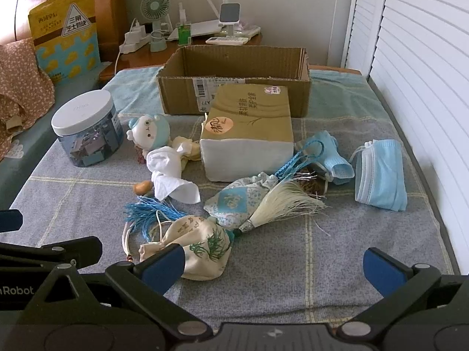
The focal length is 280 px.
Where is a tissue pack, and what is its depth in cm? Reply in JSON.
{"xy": [247, 130], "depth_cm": 27.8}
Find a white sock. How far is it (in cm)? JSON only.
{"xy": [169, 171], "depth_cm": 27.5}
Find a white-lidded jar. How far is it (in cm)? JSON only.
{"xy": [87, 130], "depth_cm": 29.1}
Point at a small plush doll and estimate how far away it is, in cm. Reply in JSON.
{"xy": [151, 130], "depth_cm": 30.0}
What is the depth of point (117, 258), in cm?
23.2
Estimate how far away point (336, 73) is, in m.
0.536
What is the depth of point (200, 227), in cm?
23.0
